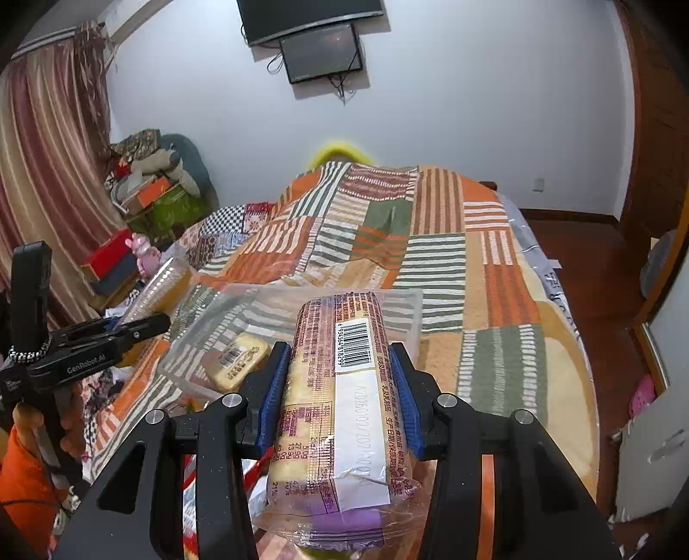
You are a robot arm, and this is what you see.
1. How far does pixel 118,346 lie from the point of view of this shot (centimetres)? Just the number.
13.8
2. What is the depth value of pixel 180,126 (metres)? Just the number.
1.332
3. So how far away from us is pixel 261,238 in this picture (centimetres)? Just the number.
60.3
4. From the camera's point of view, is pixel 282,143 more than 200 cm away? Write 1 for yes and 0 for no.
0
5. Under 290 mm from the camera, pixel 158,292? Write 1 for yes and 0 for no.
1
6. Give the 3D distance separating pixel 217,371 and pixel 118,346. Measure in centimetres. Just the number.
14.0
